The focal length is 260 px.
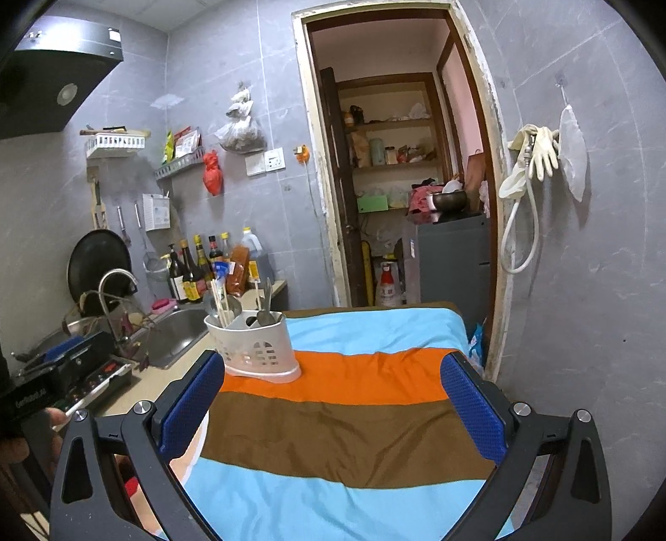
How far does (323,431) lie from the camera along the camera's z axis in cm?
33.1

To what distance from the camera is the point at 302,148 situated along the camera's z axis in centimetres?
91.4

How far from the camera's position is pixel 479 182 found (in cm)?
129.5

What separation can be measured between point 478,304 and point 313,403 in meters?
1.310

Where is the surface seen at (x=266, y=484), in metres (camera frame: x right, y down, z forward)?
(-0.085, 0.275, 0.242)

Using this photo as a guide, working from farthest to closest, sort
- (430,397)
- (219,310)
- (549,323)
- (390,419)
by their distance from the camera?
(549,323)
(219,310)
(430,397)
(390,419)

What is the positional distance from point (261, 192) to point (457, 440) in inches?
41.07

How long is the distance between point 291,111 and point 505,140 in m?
0.860

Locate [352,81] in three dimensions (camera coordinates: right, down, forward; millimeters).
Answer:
(180, -1654, 1833)

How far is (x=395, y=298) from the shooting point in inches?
79.02

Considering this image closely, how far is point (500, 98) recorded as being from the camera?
27.61 inches

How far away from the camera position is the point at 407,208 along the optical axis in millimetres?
2131

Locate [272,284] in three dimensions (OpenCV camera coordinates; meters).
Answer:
(-0.252, 0.057, 1.074)

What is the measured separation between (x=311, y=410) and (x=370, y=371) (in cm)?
14.5

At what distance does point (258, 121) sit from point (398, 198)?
1494 mm

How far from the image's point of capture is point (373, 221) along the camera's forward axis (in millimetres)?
2217

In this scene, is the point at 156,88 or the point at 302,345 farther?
the point at 156,88

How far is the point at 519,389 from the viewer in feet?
3.026

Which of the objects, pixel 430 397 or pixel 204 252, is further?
pixel 204 252

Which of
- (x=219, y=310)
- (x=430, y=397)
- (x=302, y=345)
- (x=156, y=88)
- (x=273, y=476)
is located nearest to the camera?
(x=273, y=476)

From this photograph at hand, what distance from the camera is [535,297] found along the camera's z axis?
831 mm

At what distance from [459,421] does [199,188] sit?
1.271 meters

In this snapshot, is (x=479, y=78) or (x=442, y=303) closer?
(x=442, y=303)
